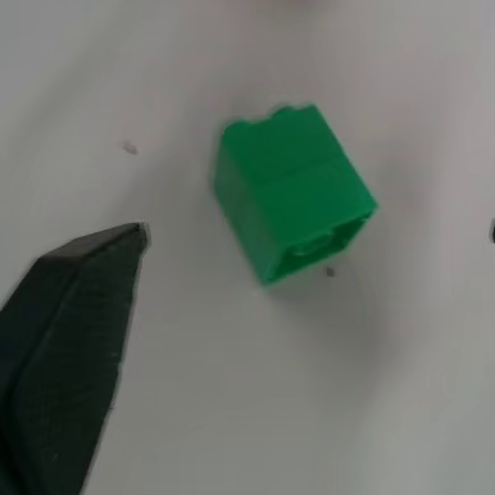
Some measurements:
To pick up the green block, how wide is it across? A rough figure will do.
0.04 m
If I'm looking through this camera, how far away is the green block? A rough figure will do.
0.14 m
